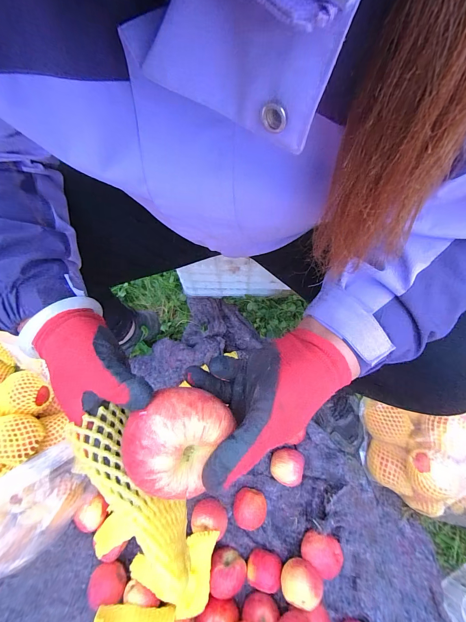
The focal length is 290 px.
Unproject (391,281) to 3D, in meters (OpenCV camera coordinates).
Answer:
(0.132, -0.025, 0.238)

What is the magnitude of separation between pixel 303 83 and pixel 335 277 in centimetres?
19.8

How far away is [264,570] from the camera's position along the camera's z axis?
618mm

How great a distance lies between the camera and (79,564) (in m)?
0.66

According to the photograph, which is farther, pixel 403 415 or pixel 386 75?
pixel 403 415

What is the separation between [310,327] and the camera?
0.26 m

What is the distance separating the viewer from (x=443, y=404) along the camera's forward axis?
35.4cm

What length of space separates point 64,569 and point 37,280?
0.76 metres

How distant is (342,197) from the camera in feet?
0.43

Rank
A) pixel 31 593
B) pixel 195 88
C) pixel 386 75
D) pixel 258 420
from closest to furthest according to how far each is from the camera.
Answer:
1. pixel 386 75
2. pixel 195 88
3. pixel 258 420
4. pixel 31 593

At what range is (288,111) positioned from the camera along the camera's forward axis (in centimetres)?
10.4

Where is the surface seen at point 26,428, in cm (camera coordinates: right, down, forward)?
(-43.2, 24.6, 59.8)

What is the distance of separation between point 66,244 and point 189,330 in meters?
0.52

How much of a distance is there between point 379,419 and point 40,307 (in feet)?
2.50

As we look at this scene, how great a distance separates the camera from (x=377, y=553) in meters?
0.67

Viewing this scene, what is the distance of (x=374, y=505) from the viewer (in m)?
0.70

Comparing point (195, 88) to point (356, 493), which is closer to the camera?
point (195, 88)

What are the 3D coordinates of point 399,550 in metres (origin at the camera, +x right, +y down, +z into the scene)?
(0.389, 0.558, 0.667)

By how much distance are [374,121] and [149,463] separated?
22.9 cm

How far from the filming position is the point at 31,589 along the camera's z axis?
63.9 centimetres

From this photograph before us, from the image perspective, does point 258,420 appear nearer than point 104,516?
Yes

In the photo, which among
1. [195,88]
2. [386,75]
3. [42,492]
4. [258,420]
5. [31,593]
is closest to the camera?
[386,75]

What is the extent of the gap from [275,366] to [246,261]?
1.468 ft
